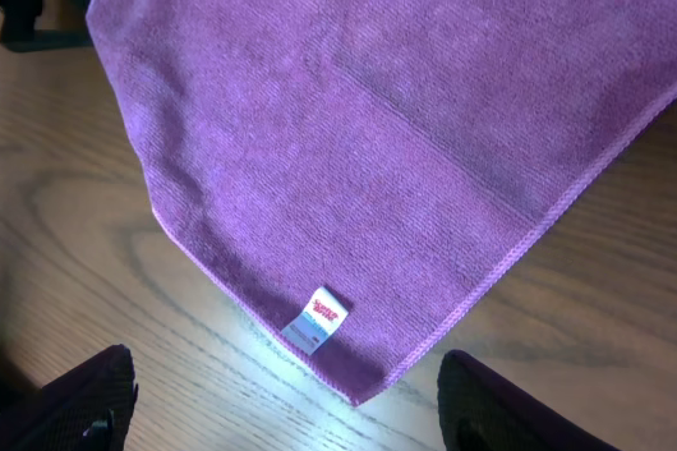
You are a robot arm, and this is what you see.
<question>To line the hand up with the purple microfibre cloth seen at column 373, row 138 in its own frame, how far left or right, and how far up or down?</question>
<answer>The alignment correction needed for the purple microfibre cloth seen at column 373, row 138 in the end effector's frame is 4.6 cm to the right and 2.4 cm up.</answer>
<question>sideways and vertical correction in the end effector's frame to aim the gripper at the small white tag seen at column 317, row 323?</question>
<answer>Aligning the claw with the small white tag seen at column 317, row 323 in the gripper frame takes 1.8 cm to the right and 7.4 cm down.</answer>
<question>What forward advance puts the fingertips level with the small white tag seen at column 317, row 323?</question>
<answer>The approach depth from the fingertips to the small white tag seen at column 317, row 323 is about 11.8 cm.</answer>
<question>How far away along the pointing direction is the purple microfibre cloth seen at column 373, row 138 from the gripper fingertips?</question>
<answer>The remaining forward travel before the fingers are even with the purple microfibre cloth seen at column 373, row 138 is 14.5 cm.</answer>
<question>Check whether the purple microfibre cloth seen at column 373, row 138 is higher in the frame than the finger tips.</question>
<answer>Yes.</answer>
